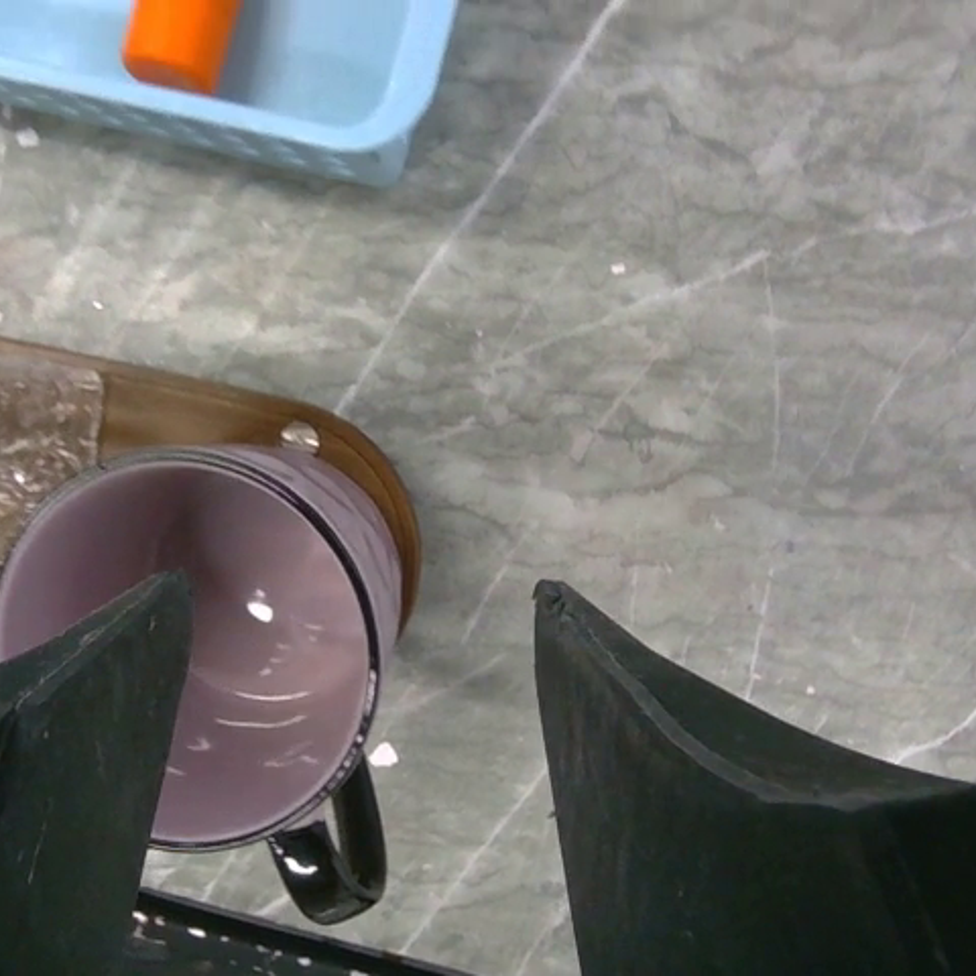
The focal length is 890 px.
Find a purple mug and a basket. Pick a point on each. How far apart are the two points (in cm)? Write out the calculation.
Purple mug: pixel (245, 517), depth ~ 25.7 cm
Basket: pixel (318, 51), depth ~ 28.3 cm
Difference across the image ~ 15.0 cm
Depth difference = 28.3 - 25.7 = 2.6 cm
Straight-line distance = sqrt(difference across the image**2 + depth difference**2) = sqrt(15.0**2 + 2.6**2) = 15.2 cm
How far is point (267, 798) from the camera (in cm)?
20.0
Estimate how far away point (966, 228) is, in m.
0.271
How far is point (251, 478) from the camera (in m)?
0.187
